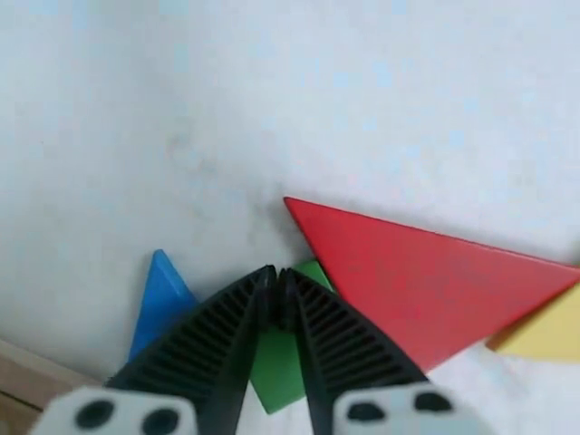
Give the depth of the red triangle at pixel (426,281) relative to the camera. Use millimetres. 122 mm.
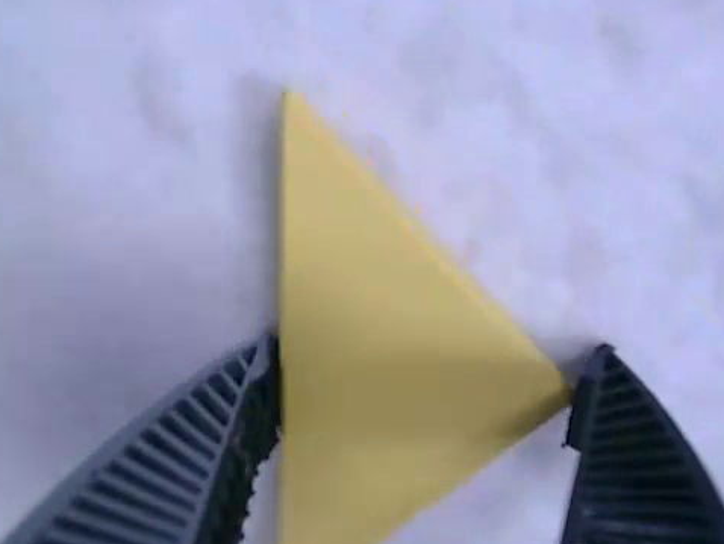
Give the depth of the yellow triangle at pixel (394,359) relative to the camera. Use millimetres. 120 mm.
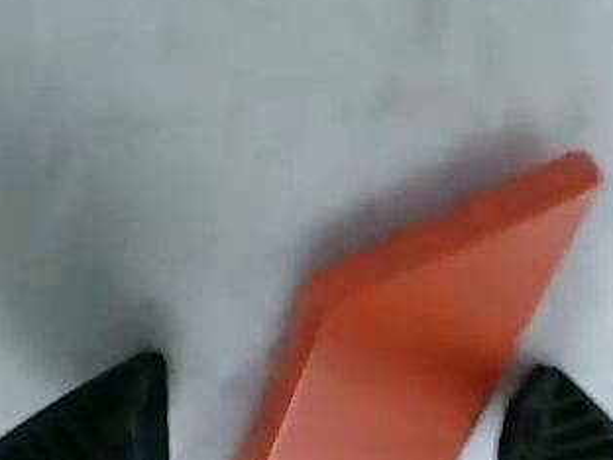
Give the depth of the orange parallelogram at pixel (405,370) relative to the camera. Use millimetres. 132 mm.
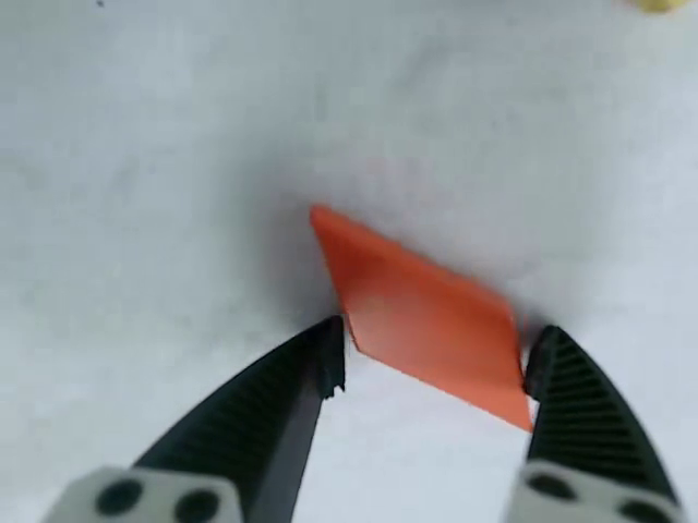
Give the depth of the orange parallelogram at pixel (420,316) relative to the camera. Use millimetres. 126 mm.
